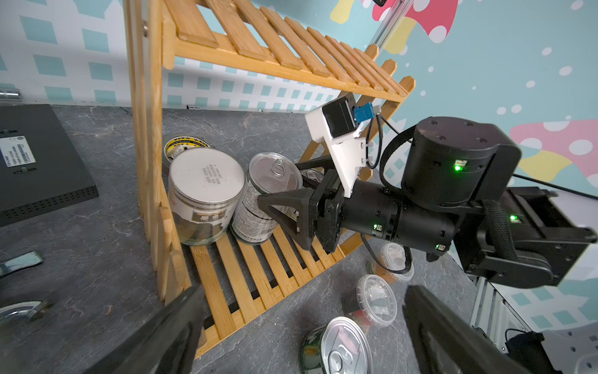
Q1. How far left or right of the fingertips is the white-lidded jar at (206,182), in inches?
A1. 4.3in left

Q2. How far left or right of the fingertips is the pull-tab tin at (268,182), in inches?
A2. 1.7in left

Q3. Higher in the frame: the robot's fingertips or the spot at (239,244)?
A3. the spot at (239,244)

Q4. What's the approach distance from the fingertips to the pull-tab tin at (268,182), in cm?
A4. about 17.6cm

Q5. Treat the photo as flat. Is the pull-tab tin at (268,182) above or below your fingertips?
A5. above

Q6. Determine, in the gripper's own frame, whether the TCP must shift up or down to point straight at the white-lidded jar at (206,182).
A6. down

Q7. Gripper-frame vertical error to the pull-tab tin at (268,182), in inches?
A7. 1.3in down

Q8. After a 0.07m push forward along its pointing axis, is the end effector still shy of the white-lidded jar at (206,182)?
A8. yes

